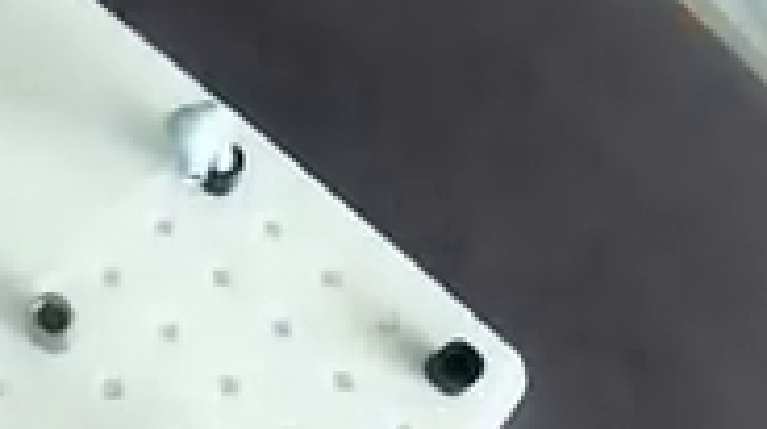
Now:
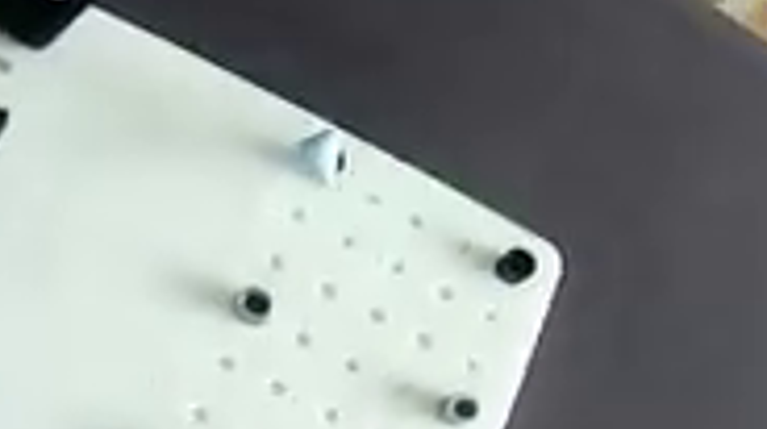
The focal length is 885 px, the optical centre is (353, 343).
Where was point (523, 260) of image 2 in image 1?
[468, 362]
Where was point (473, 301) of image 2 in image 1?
[379, 403]
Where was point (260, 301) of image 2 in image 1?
[59, 318]
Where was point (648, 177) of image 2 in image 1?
[676, 302]
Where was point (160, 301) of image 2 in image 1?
out of view
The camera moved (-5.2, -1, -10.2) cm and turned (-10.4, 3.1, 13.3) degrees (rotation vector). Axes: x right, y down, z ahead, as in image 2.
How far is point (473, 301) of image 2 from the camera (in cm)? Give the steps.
Match in image 1: (379, 403)
Lens distortion: small
With the camera's turn undone = (379, 403) rotated by (10.4, -3.1, -13.3) degrees = (326, 241)
Shift in x = 326 − 473 = -147 px
Pixels from centre = 326 − 353 = -27 px
Depth = (focal length × move right − pixels from centre × move ahead) ÷ shift = (885 × (-5.2) − (-27) × (-10.2)) ÷ (-147) = (-4602 − 275.4) ÷ (-147) = -4877.4 ÷ (-147) = 33.2 cm
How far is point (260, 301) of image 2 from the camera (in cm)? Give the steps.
Match in image 1: (59, 318)
Lens distortion: too large to triangulate
Depth by eye ≈ 29.5 cm
